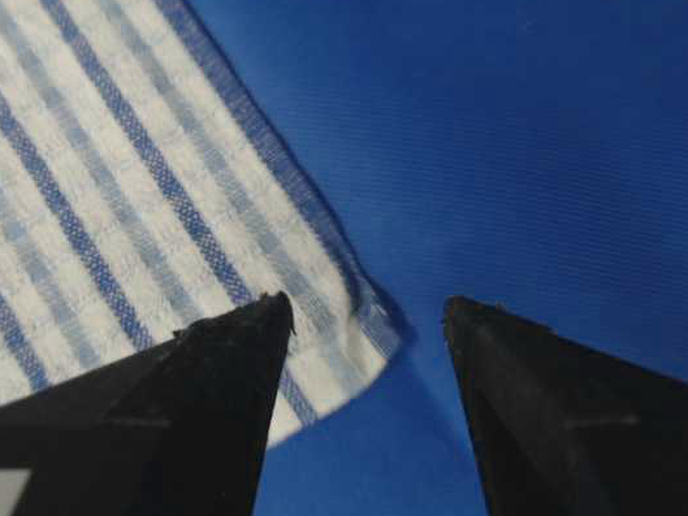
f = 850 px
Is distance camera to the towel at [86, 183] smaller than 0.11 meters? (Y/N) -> N.
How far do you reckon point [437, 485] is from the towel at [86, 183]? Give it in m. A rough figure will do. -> 0.12 meters.
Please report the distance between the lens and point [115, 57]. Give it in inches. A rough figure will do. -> 9 inches.
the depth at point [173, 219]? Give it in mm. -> 222 millimeters.
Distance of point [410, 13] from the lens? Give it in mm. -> 228 millimeters.
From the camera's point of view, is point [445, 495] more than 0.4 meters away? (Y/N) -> N.
